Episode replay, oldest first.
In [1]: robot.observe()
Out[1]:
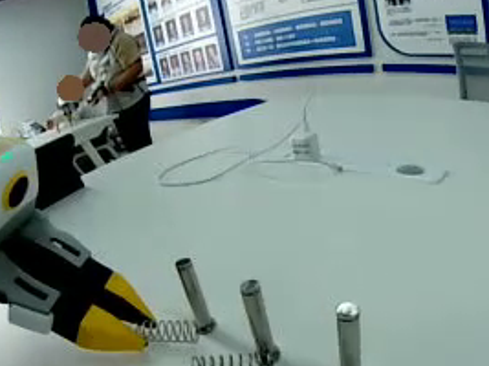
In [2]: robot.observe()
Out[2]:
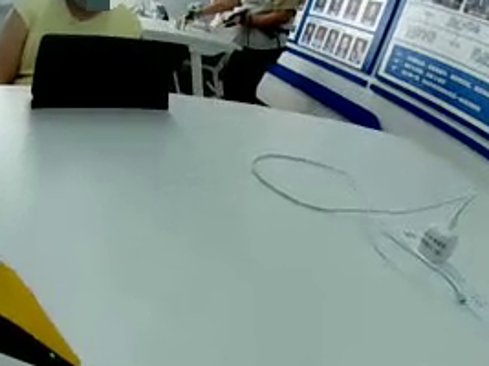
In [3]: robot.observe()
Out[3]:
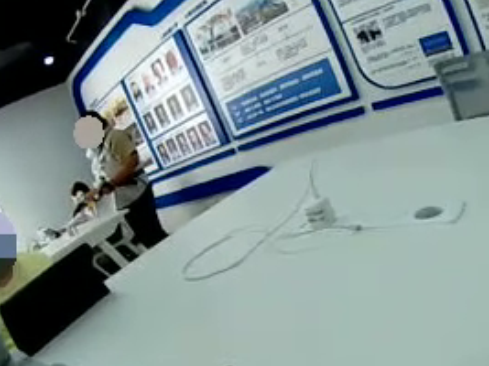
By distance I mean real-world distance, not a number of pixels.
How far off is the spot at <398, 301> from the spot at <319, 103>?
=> ~2322 millimeters
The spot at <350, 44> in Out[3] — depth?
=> ~2179 millimeters
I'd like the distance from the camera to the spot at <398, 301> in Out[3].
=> ~314 millimeters
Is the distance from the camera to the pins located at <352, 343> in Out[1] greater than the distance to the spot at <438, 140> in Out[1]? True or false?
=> False
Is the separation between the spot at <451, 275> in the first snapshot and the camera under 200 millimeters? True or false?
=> False
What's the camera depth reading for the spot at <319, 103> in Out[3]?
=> ~2516 millimeters
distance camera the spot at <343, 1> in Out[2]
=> ~3078 millimeters
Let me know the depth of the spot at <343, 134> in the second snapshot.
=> ~831 millimeters
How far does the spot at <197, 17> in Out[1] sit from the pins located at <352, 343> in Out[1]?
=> ~3379 millimeters
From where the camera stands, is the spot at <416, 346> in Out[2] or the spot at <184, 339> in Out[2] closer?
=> The spot at <184, 339> in Out[2]
